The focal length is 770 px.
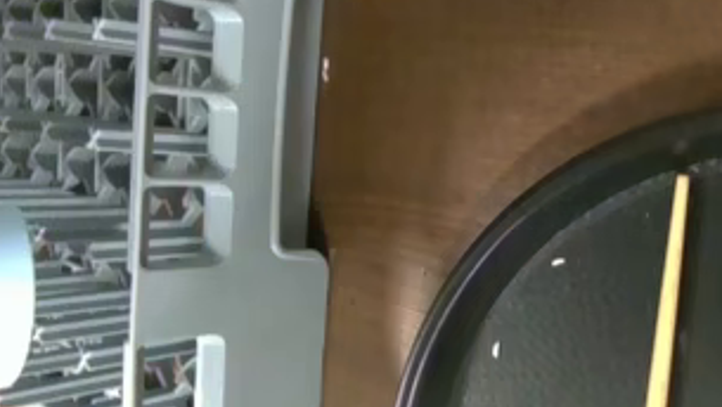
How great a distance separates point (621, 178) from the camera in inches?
10.85

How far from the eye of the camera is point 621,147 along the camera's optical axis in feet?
0.878

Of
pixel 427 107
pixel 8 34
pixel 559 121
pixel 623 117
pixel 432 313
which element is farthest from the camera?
pixel 8 34

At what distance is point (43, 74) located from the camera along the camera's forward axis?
2.000 feet

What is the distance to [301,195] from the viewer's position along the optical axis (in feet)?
1.363

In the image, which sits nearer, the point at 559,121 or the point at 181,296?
the point at 559,121

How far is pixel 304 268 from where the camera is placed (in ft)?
1.325

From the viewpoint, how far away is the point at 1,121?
0.637m

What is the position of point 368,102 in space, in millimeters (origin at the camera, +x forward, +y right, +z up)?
(391, 5, 50)

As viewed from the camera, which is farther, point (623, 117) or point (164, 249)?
point (164, 249)

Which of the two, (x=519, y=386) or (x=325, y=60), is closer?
(x=519, y=386)

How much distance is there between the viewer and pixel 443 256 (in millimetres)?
356

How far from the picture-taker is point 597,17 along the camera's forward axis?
0.962 ft

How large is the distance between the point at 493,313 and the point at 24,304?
7.62 inches

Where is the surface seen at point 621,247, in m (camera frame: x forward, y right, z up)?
(0.283, 0.100, -0.017)

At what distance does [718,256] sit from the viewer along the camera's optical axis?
10.02 inches

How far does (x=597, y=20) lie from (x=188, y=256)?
21.1 centimetres

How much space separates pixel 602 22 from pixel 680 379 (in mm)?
141

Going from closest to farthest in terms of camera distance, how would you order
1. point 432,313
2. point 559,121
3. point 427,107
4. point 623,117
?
point 623,117 → point 559,121 → point 432,313 → point 427,107

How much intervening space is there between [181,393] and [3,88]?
378mm

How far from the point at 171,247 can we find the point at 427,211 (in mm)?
116

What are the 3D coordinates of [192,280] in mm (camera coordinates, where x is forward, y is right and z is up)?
(366, -73, -35)

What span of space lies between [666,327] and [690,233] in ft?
0.120
